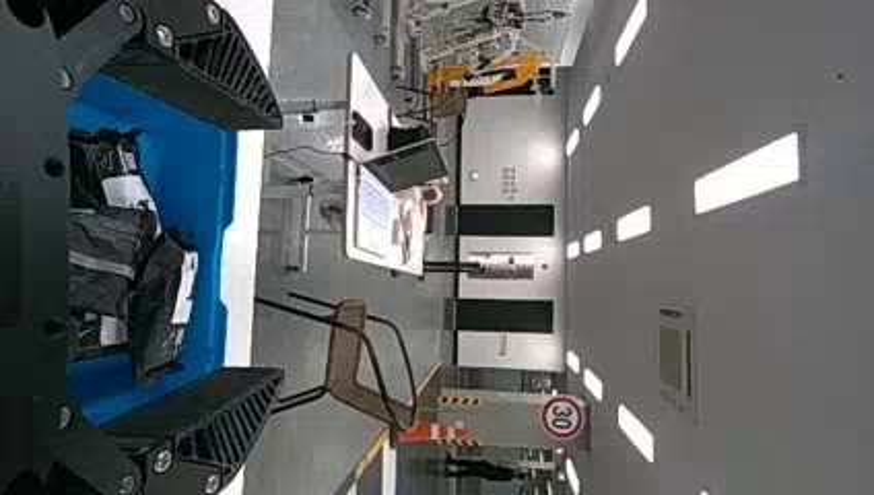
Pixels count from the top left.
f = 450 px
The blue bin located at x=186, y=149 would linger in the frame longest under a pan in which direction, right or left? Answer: left
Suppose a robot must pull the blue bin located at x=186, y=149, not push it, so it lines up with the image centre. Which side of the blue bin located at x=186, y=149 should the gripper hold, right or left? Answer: right
